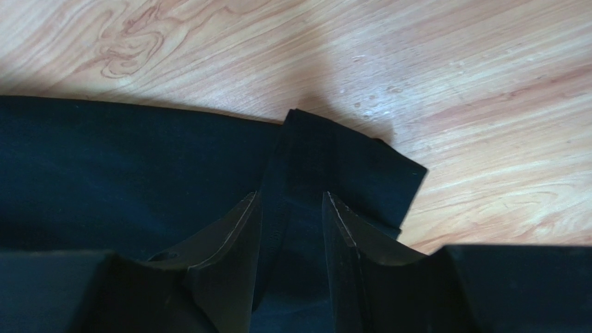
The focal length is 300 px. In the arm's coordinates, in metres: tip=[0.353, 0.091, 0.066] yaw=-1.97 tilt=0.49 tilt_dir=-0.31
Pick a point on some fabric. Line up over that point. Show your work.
Fabric: at (124, 174)
Going straight down, the gripper lands at: (295, 165)
Error right in the picture: about -0.112 m
Error up in the picture: about -0.006 m
Picture right, in the arm's axes = (cos(yaw), sin(yaw)) = (cos(-1.97), sin(-1.97)) = (-0.389, -0.921)
Picture up, in the arm's axes = (-sin(yaw), cos(yaw)) = (0.921, -0.389)
Move = error right * picture right + error up * picture up = -0.112 * (-0.389, -0.921) + (-0.006) * (0.921, -0.389) = (0.038, 0.105) m
Target = tip + move = (0.353, 0.091) + (0.038, 0.105) = (0.391, 0.196) m
Distance to move = sqrt(0.038^2 + 0.105^2) = 0.112 m
Lined up to begin with (within 0.02 m)? 0.112 >= 0.02, so no
